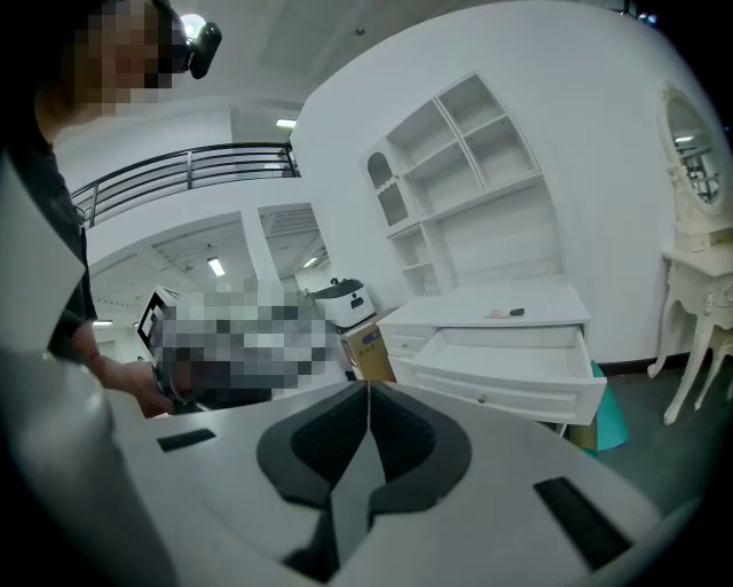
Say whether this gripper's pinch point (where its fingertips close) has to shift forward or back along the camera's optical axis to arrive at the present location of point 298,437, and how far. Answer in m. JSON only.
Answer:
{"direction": "back", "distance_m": 0.057}

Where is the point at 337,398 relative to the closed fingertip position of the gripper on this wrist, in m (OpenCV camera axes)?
(-0.009, 0.003, -0.022)

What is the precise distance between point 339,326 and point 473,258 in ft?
4.014

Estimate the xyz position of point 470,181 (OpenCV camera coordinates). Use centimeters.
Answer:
(64.5, -71.1, 88.2)

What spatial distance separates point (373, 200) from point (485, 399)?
1305 mm

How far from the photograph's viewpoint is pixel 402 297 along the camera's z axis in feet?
5.452

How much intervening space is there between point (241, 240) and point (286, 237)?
1.063 metres

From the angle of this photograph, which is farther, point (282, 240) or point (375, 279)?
point (282, 240)

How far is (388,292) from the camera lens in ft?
5.856

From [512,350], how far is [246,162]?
356.0 cm

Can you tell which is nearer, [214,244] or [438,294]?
[438,294]

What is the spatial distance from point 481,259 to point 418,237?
50.4 centimetres

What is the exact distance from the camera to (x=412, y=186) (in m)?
1.021

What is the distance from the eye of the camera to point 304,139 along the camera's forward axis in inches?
76.32

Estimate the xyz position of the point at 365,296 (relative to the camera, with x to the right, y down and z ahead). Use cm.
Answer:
(-1.9, 2.0, 178.3)

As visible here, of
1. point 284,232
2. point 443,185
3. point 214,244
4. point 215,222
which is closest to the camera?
point 443,185

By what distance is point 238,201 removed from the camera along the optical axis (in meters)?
1.720

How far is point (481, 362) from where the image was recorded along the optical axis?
1.830 feet

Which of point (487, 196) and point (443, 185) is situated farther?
point (443, 185)

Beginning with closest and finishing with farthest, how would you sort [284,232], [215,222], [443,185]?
[443,185], [215,222], [284,232]

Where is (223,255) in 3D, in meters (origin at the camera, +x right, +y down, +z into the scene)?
(-2.909, -0.797, 2.859)

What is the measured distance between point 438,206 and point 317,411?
134.4 cm

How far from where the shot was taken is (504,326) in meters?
0.524

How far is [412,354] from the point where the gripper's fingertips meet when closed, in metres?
0.908

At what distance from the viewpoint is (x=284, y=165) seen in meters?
2.309

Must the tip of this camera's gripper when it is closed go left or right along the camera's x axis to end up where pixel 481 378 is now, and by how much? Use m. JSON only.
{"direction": "right", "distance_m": 0.313}

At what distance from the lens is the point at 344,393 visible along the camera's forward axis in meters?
0.091
